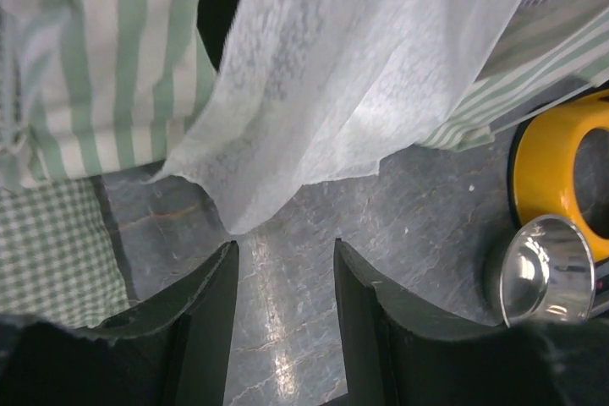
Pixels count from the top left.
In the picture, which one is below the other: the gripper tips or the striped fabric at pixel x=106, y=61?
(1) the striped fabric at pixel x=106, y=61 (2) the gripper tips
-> 2
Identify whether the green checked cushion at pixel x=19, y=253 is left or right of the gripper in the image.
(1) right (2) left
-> 2
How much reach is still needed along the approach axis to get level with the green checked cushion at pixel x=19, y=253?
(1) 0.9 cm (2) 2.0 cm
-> 2
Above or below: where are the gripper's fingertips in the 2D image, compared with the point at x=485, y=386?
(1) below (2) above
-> 2
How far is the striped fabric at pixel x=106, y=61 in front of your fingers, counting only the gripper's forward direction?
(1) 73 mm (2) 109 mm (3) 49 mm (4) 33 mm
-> 4
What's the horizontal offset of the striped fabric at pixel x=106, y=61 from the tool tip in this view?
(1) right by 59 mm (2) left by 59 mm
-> 2
